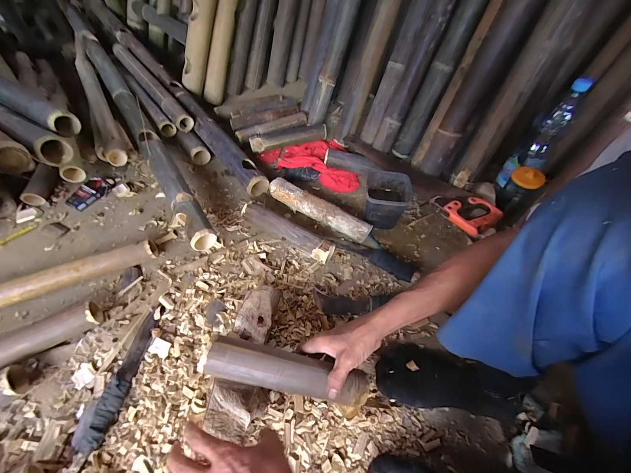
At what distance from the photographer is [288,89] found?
1253mm

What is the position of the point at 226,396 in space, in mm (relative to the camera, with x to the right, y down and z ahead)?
(-146, 263, 437)

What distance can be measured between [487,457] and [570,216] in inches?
18.12

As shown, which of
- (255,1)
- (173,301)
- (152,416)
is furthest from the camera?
(255,1)

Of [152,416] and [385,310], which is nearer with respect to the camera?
[385,310]

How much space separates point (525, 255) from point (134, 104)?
111.0cm

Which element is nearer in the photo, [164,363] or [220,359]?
[220,359]

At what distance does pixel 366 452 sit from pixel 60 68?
1.793 m

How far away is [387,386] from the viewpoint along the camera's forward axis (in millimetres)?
476

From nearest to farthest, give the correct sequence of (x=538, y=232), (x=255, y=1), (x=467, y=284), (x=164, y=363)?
(x=538, y=232) → (x=467, y=284) → (x=164, y=363) → (x=255, y=1)

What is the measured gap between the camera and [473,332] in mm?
343

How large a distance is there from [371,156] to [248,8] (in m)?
0.769

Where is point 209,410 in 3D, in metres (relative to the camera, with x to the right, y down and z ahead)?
(-0.171, 0.282, 0.432)

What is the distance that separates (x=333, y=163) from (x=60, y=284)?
75.4 centimetres

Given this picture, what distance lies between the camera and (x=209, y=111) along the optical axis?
1020 millimetres

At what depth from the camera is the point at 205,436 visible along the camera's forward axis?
1.129ft

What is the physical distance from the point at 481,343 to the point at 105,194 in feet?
3.192

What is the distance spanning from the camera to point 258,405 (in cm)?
45.3

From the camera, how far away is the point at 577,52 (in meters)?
0.771

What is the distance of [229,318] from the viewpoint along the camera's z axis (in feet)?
1.848

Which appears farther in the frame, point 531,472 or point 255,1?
point 255,1

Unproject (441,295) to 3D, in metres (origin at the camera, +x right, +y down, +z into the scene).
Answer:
(0.194, 0.091, 0.410)

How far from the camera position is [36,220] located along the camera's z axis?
722 millimetres
